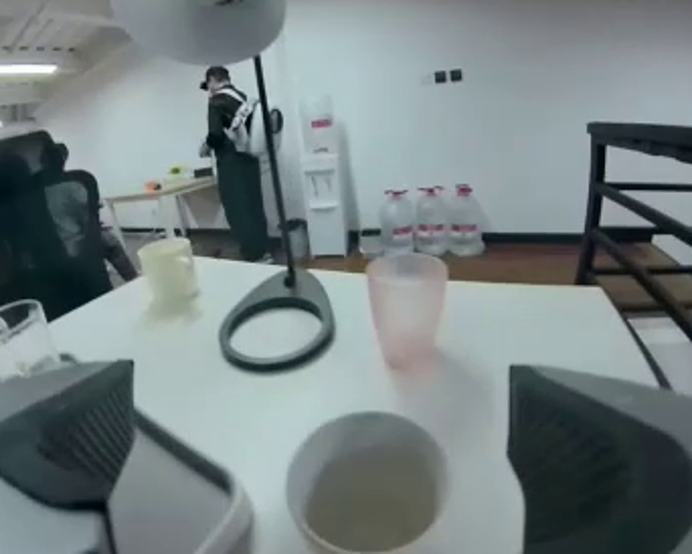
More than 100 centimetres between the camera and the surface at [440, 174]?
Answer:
yes
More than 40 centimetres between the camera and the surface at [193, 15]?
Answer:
no
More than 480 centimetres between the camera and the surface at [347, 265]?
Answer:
no
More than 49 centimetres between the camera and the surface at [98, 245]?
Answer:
yes
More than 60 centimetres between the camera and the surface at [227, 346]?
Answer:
no
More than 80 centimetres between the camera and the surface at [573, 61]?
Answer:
yes
